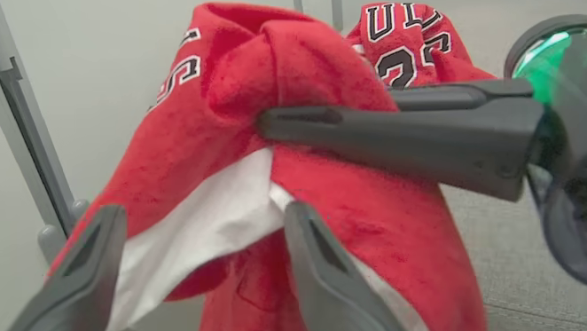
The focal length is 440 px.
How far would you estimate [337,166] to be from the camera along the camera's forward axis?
145 millimetres

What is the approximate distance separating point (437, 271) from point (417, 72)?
0.320m

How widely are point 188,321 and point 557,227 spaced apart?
38.8cm

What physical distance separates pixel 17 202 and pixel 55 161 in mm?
94

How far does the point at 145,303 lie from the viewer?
0.139 metres

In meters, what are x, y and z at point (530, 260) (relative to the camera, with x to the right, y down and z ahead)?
(0.164, 0.067, 0.331)

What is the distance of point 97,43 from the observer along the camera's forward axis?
0.721 meters

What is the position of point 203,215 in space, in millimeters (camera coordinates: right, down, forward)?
(-31, 17, 148)

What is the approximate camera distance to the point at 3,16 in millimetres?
557

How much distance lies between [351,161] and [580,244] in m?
0.062

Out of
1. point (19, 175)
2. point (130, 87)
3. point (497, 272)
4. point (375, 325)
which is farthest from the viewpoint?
point (130, 87)

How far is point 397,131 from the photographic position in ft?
0.450

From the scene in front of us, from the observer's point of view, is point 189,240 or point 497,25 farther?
point 497,25

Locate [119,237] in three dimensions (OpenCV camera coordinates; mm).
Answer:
(-39, 16, 93)

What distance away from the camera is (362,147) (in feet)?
0.465

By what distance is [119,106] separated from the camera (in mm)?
783

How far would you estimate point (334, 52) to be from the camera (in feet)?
0.489

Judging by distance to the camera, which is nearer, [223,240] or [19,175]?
[223,240]

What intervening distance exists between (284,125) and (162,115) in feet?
0.133

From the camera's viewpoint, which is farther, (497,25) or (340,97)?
(497,25)

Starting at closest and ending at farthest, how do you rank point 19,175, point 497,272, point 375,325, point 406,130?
point 375,325 < point 406,130 < point 497,272 < point 19,175

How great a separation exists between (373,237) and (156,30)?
2.774ft

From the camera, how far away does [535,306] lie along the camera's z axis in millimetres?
312
